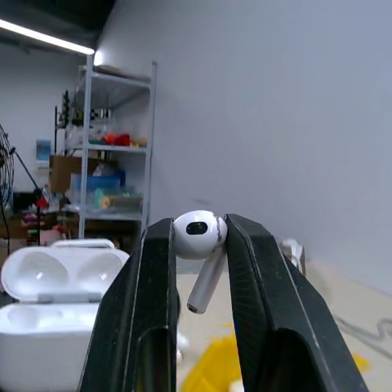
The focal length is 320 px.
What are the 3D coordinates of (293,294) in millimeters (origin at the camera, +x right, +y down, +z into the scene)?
(19, 20, 65)

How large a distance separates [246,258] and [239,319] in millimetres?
14

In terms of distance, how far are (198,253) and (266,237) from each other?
23mm

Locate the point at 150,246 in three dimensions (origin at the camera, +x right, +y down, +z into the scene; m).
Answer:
(-0.011, 0.012, 0.078)

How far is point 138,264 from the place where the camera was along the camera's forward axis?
72 millimetres

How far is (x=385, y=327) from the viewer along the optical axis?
0.665m

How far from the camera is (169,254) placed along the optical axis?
0.075m

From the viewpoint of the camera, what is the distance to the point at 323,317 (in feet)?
0.208

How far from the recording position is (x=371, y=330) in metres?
0.655

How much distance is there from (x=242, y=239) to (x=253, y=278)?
0.016 m

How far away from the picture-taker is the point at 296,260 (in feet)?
2.760

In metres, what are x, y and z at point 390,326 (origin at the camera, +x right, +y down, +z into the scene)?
(0.395, 0.265, 0.674)

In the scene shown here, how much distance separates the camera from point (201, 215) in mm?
99

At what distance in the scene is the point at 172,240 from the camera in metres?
0.087

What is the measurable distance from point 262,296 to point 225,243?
1.38 inches

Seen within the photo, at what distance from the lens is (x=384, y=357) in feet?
1.844
